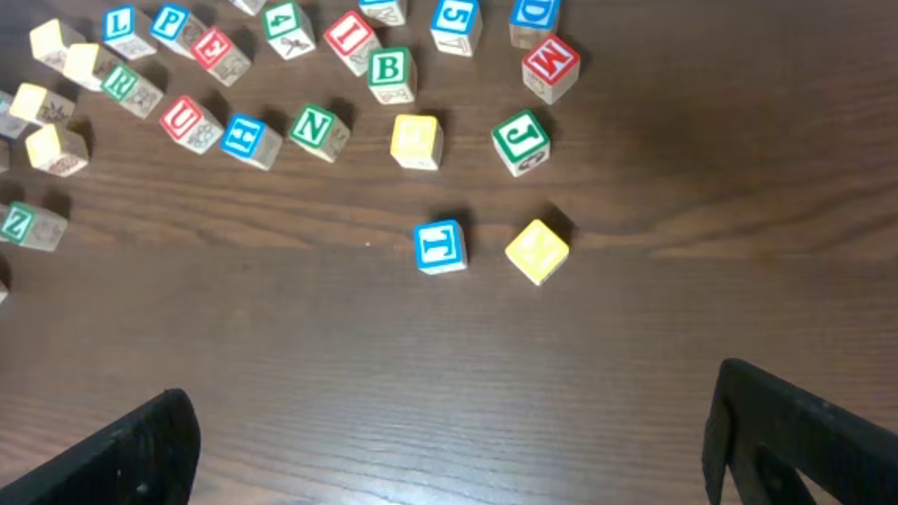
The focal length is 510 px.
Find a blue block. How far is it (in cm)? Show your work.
Location: (438, 237)
Opposite edges: (435, 223), (443, 271)
Size in pixels = sqrt((443 - 435)**2 + (271 - 223)**2) = 49 px
Real size ~ 3.3 cm
Depth = focal length * real size / size in pixels = 510 * 3.3 / 49 = 34.3 cm
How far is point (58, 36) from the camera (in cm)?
44.5
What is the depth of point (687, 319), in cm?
32.9
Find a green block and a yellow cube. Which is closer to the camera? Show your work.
Green block: at (389, 60), depth ~ 37.5 cm
Yellow cube: at (535, 251), depth ~ 32.7 cm
Compare the depths: 32.7 < 37.5
Closer to the camera: yellow cube
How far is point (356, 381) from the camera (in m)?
0.364
